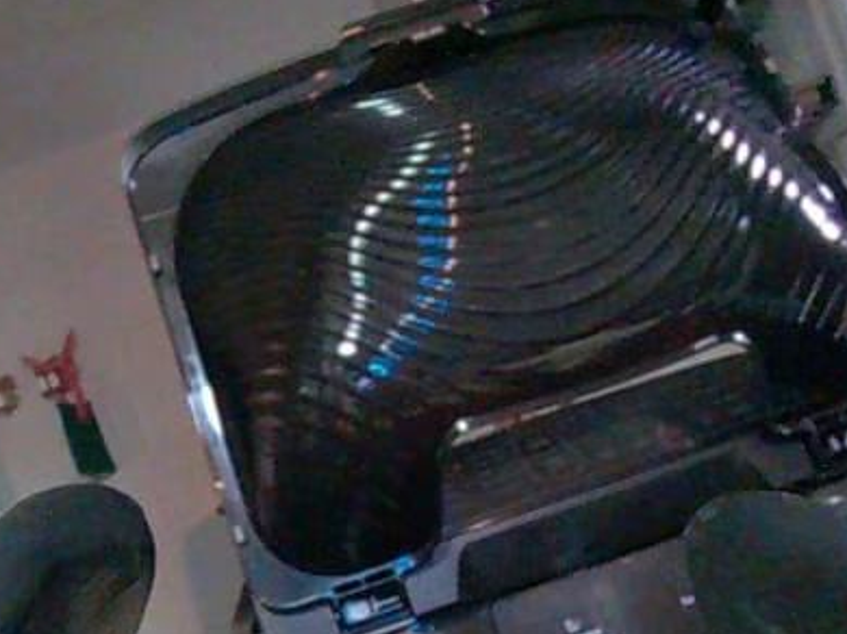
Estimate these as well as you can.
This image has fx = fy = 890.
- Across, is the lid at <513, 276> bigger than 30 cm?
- Yes.
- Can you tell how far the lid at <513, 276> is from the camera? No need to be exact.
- 59 cm.
